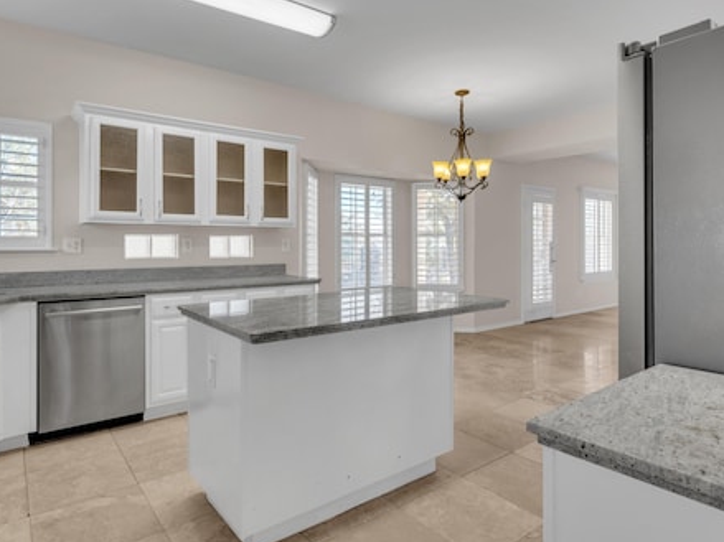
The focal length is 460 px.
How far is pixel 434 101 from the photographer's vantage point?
4.80m

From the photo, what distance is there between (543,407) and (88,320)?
3160 mm

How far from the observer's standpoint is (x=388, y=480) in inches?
90.8

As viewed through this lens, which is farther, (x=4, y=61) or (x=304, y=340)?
(x=4, y=61)

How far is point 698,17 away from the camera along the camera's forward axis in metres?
3.02

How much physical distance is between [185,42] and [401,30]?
5.25 feet

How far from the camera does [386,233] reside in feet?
19.5

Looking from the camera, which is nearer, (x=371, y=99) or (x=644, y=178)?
(x=644, y=178)

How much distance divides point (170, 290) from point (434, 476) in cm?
202

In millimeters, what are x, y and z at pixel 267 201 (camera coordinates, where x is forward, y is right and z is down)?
(3908, -825, -610)

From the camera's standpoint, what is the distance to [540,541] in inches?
78.4

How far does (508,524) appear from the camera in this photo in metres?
2.10

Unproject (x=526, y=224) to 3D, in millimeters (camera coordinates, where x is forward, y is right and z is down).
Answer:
(6814, 2380, -695)

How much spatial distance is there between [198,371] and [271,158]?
2.33 meters

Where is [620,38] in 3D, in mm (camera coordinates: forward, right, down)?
(3365, 1878, -1705)

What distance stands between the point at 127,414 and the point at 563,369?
3729mm

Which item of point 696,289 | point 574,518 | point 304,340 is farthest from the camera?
point 304,340

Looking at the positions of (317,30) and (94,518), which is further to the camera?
(317,30)

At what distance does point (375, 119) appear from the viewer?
5.06m

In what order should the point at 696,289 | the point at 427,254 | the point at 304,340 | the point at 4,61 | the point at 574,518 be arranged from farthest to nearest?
the point at 427,254, the point at 4,61, the point at 304,340, the point at 696,289, the point at 574,518

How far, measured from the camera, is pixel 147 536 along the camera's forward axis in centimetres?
192

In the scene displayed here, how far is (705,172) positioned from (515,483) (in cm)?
183

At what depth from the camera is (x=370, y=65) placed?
3.77 meters
